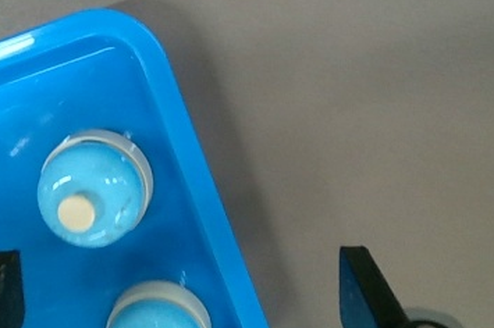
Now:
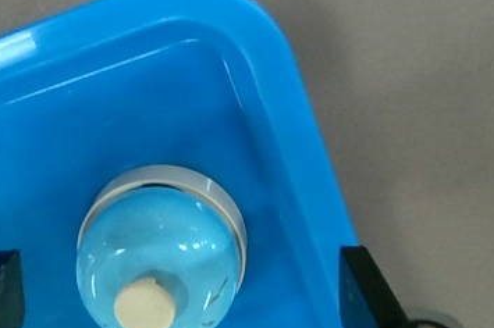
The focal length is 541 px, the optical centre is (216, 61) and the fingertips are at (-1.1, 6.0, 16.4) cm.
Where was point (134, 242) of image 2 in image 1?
[73, 174]
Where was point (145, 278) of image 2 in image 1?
[77, 195]
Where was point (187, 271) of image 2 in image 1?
[105, 192]
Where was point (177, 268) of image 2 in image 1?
[98, 190]
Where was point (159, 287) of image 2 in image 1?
[85, 200]
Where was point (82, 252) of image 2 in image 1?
[42, 181]
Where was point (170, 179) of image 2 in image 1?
[99, 137]
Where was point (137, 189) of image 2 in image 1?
[78, 143]
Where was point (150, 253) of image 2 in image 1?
[83, 181]
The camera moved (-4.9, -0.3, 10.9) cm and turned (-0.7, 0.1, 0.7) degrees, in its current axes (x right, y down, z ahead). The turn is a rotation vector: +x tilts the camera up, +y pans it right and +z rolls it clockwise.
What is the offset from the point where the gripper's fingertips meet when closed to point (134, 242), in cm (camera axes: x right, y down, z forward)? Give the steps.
Same point in image 1: (73, 174)
Lens distortion: small
Corrected for the turn = (73, 174) rotated by (0.7, -0.1, -0.7) degrees = (74, 169)
Shift in y = 169 - 242 = -73 px
Pixels from centre = 169 - 61 = 108 px
Depth = (focal length × move down - pixels from centre × move ahead) / shift = (541 × (-0.3) - 108 × 10.9) / (-73) = (-162.3 - 1177.2) / (-73) = -1339.5 / (-73) = 18.3 cm
Right of the camera = (x - centre x) × depth / focal length = (134 - 216) × 18.3 / 541 = -2.8 cm
Down from the camera = (y - centre y) × depth / focal length = (242 - 61) × 18.3 / 541 = 6.1 cm
From the fingertips = (right, down, depth) - fingertips = (-2.8, 6.1, 18.3) - (-1.1, 6.0, 16.4) = (-1.7, 0.1, 1.9) cm
Is that point where the fingertips would close? no
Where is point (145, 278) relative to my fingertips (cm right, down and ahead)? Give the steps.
Same point in image 1: (77, 195)
Lens distortion: small
Corrected for the turn = (77, 195) rotated by (0.7, -0.1, -0.7) degrees = (78, 190)
Shift in y = 190 - 278 = -88 px
Pixels from centre = 190 - 61 = 129 px
Depth = (focal length × move down - pixels from centre × move ahead) / shift = (541 × (-0.3) - 129 × 10.9) / (-88) = (-162.3 - 1406.1) / (-88) = -1568.4 / (-88) = 17.8 cm
Right of the camera = (x - centre x) × depth / focal length = (145 - 216) × 17.8 / 541 = -2.3 cm
Down from the camera = (y - centre y) × depth / focal length = (278 - 61) × 17.8 / 541 = 7.1 cm
From the fingertips = (right, down, depth) - fingertips = (-2.3, 7.1, 17.8) - (-1.1, 6.0, 16.4) = (-1.2, 1.1, 1.4) cm
Is that point where the fingertips would close? maybe
